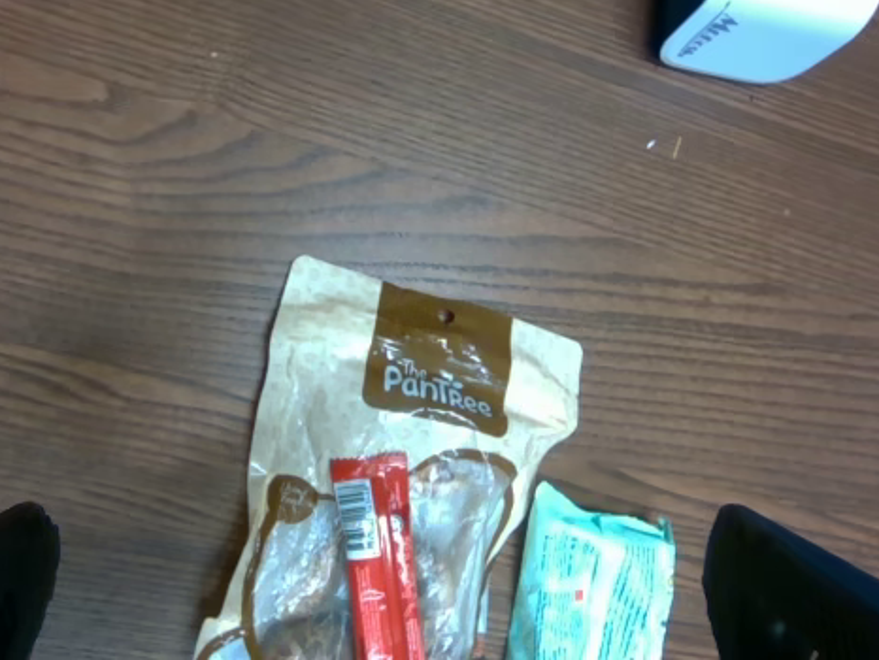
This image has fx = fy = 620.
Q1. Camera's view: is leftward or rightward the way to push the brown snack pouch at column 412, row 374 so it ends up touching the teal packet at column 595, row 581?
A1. Rightward

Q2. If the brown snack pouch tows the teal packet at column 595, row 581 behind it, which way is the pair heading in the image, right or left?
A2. Left

